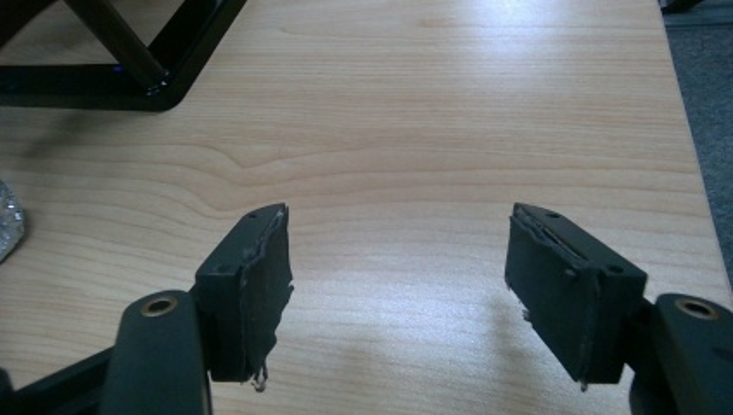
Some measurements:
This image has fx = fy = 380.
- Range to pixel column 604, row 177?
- 14.7 cm
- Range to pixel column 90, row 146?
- 22.3 cm
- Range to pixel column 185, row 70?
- 22.8 cm
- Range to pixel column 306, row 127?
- 19.3 cm
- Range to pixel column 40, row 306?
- 17.1 cm
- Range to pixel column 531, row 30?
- 19.5 cm
